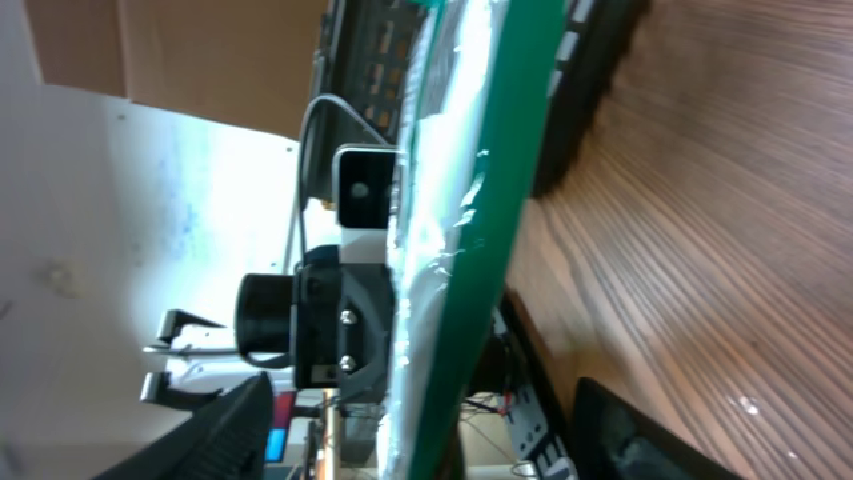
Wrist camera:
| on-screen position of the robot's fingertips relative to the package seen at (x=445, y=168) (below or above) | Below. |
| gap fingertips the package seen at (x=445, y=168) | 5 cm. |
